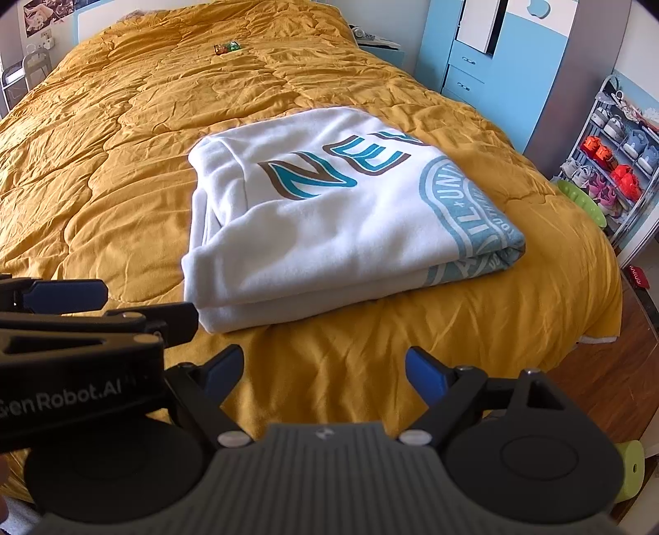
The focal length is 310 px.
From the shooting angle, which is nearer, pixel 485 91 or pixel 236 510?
pixel 236 510

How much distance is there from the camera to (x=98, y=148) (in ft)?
1.231

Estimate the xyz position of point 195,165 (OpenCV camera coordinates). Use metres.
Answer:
(-0.118, -0.101, 0.249)

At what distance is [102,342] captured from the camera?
0.063 m

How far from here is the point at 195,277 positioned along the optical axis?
0.146 metres

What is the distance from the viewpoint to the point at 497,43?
3.434 feet

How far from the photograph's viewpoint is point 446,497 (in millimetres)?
38

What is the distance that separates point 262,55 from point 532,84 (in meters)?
1.215

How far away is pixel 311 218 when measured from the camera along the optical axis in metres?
0.198

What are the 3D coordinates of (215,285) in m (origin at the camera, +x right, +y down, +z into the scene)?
(-0.056, 0.004, 0.149)

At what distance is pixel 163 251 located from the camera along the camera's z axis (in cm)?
22.1

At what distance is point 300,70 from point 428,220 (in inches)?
24.94

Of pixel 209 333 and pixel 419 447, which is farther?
pixel 209 333

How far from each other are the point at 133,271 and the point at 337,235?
0.522 feet

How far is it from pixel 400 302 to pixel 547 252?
17.6 centimetres

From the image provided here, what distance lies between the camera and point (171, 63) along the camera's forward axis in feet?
2.648

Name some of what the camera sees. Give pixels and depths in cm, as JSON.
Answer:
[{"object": "folded white printed sweatshirt", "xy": [338, 214], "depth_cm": 21.1}]

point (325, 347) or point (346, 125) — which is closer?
point (325, 347)
